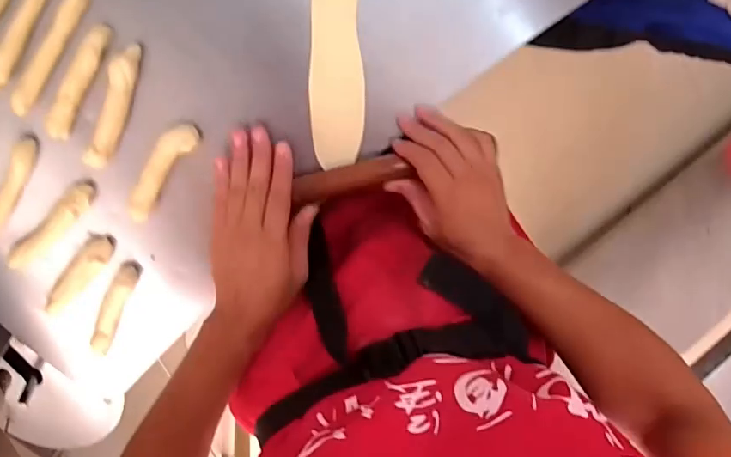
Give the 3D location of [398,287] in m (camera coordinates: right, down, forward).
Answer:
(0.029, 0.051, 0.456)

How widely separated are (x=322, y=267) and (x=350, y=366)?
0.127m

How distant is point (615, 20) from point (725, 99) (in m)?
0.959

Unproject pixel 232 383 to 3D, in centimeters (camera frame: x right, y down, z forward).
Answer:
(-12.7, 14.2, 46.8)

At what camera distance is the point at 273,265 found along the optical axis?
18.53 inches

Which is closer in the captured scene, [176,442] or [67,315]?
[176,442]

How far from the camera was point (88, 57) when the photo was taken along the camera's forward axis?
1.387ft

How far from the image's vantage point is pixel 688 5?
0.524 metres

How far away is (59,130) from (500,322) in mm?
465

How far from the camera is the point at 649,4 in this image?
566 mm

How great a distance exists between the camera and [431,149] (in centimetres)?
49.1

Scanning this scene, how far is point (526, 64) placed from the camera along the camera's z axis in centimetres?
108.4

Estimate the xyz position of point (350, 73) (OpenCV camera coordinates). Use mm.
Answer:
(-16, -147, 487)

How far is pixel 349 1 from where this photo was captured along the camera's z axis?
46.4 centimetres

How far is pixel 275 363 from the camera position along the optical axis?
0.461 meters

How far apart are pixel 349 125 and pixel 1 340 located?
0.525 meters

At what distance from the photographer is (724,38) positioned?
52.8cm

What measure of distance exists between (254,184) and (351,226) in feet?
0.503

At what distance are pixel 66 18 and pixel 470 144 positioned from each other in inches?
16.24
